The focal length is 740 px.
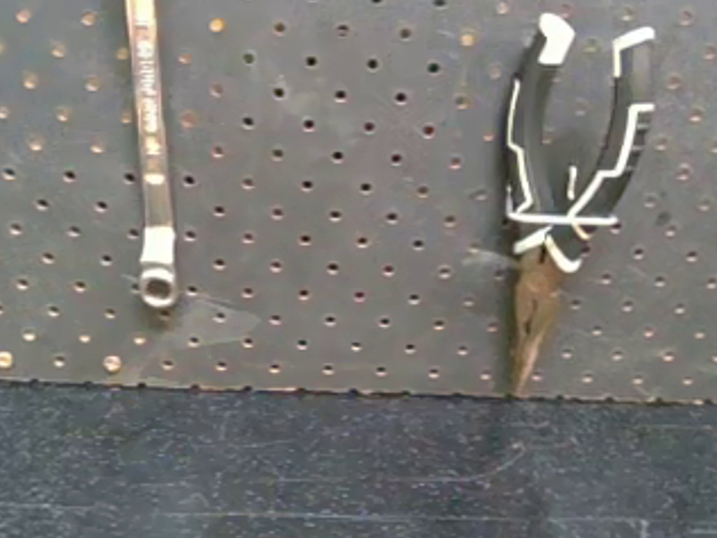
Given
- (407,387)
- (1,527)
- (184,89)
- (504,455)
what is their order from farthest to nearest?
(407,387) > (504,455) > (184,89) > (1,527)

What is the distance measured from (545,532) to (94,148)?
0.813 feet

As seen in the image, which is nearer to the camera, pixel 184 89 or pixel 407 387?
pixel 184 89

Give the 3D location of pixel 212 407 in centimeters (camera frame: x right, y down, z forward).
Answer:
(-7.0, 6.6, 34.8)

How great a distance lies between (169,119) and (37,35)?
61mm

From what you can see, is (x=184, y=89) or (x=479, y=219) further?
(x=479, y=219)

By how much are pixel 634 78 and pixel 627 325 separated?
5.11 inches

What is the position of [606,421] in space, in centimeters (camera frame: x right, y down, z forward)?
(12.1, 7.5, 35.7)

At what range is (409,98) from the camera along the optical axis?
12.44 inches

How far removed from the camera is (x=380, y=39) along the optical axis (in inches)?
12.10

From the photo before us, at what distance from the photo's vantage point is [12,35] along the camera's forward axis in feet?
0.985

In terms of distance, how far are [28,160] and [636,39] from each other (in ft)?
0.825

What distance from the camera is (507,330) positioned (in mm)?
355

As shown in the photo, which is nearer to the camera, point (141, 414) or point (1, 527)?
point (1, 527)

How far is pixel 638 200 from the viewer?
33.7 centimetres

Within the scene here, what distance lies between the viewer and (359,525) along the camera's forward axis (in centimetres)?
29.0

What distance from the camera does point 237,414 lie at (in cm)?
34.4

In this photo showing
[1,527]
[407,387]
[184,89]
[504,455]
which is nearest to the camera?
[1,527]

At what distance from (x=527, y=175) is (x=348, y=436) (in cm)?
14.1

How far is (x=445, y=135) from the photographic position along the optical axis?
32.2 centimetres

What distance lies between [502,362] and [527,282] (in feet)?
0.159

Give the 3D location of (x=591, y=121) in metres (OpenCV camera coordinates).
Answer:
(0.101, -0.063, 0.323)

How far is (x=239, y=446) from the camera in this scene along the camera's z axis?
0.325m
